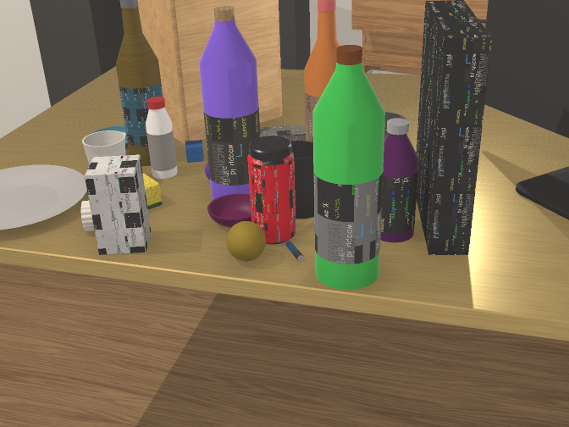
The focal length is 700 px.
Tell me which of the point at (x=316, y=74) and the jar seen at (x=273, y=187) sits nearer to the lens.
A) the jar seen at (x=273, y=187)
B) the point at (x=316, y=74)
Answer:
A)
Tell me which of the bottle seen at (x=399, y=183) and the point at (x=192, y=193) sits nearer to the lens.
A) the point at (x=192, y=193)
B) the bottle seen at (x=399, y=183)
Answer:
B)
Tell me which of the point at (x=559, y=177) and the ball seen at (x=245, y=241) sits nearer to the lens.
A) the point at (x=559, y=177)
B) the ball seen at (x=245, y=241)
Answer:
B)
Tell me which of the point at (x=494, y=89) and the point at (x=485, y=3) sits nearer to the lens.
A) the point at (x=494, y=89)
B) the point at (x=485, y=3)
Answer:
A)
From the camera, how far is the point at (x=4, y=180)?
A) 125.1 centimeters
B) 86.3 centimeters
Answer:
A)
